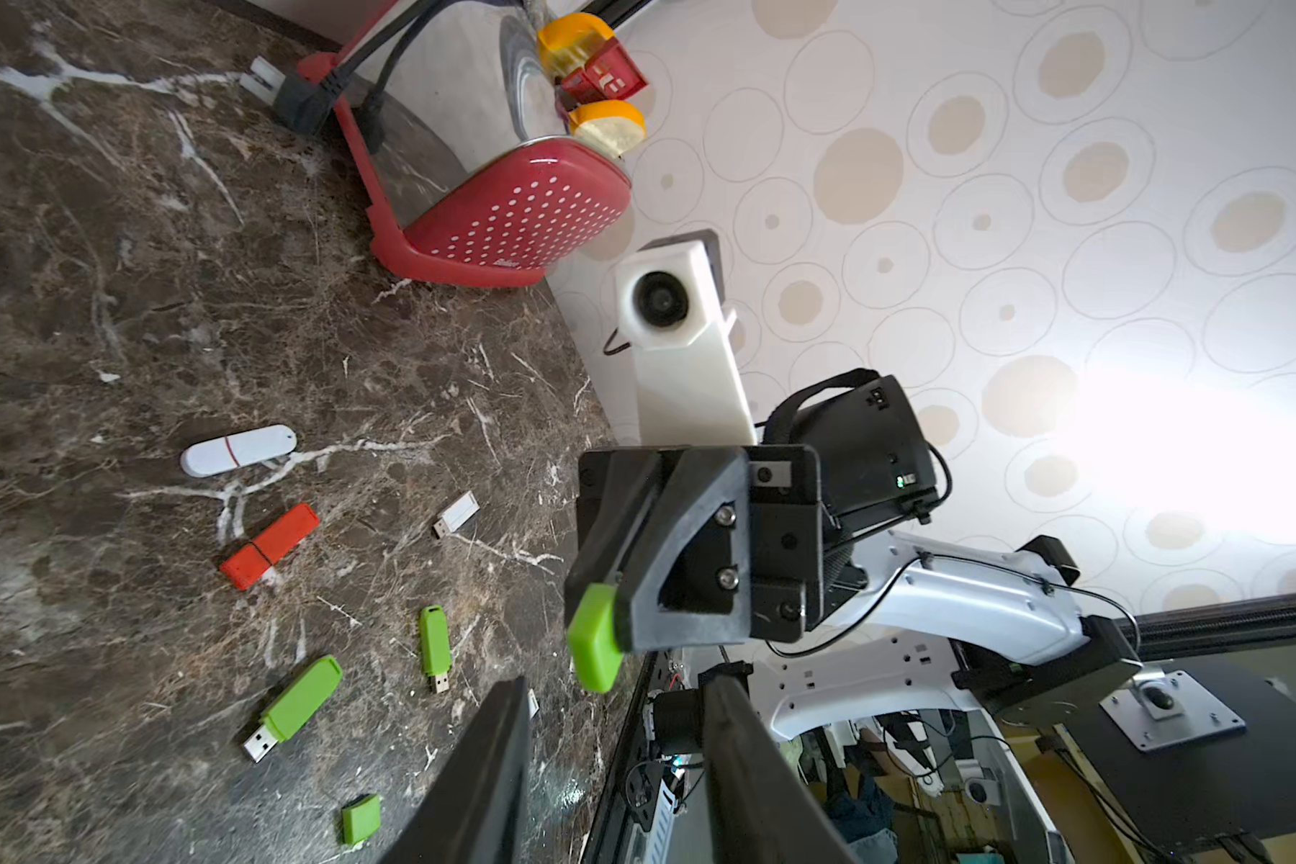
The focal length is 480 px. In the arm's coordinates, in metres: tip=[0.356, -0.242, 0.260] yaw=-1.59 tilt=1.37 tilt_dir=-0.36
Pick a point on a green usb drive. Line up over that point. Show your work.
Green usb drive: pixel (592, 645)
Where the gripper would land: (82, 794)
Error right in the image ≈ 0.008 m
Error up in the image ≈ 0.014 m
Image right, in the arm's axes = (cos(yaw), sin(yaw)) = (cos(-1.59), sin(-1.59)) = (-0.019, -1.000)
Image up, in the arm's axes = (-sin(yaw), cos(yaw)) = (1.000, -0.019)
Move = error right × image right + error up × image up = 0.008 × (-0.019, -1.000) + 0.014 × (1.000, -0.019) = (0.014, -0.008) m
Goal = tip + move = (0.356, -0.242) + (0.014, -0.008) = (0.370, -0.250) m
Distance to move = √(0.014² + (-0.008)²) = 0.016 m
Lined up before the move (within 0.02 m)? 0.016 < 0.02, so yes
